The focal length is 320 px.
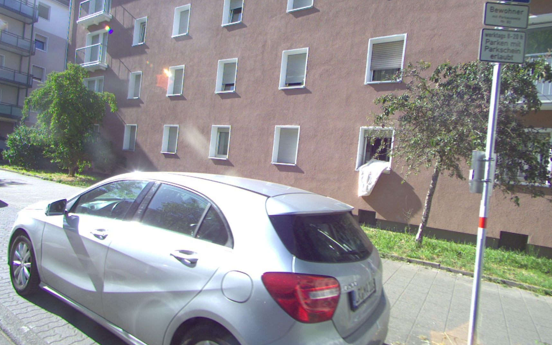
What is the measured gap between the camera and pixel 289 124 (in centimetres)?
1186

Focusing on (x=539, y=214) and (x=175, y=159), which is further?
(x=175, y=159)

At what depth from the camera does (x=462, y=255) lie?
23.5 ft

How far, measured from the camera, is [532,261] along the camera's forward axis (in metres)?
7.00

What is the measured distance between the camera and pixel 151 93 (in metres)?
16.3

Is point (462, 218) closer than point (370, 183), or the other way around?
point (462, 218)

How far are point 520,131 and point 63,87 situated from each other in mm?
17062

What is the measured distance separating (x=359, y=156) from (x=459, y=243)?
3.73 metres

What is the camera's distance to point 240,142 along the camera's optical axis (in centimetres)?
1304

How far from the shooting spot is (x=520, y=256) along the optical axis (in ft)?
24.7

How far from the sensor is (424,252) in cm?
684

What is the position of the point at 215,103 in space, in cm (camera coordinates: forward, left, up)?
(1394, 268, 293)

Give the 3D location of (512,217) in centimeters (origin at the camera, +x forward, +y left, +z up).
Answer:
(823, -607, -112)

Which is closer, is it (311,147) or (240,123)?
(311,147)

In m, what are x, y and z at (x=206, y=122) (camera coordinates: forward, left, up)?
(14.13, 3.11, 2.14)

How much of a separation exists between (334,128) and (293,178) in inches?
88.2

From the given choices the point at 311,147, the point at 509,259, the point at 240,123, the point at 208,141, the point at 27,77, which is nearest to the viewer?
the point at 509,259

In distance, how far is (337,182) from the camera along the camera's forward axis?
10740mm

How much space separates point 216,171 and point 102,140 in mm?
7596

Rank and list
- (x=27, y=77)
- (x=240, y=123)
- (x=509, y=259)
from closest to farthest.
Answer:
(x=509, y=259) → (x=240, y=123) → (x=27, y=77)

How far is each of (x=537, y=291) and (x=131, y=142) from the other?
58.5 feet

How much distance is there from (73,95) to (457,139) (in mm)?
16276

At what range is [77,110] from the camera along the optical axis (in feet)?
48.1
